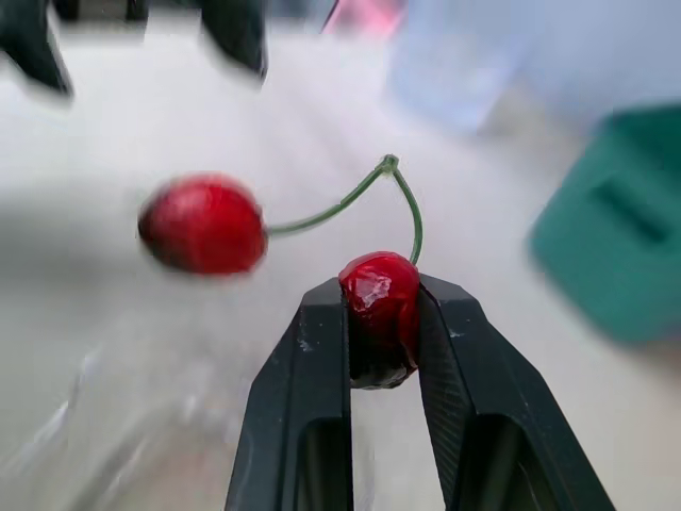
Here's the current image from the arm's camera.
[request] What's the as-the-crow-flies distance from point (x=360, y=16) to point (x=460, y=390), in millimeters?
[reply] Roughly 1066 mm
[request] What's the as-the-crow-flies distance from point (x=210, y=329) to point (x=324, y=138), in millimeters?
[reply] Roughly 275 mm
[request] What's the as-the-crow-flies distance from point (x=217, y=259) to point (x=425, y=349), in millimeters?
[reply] Roughly 46 mm
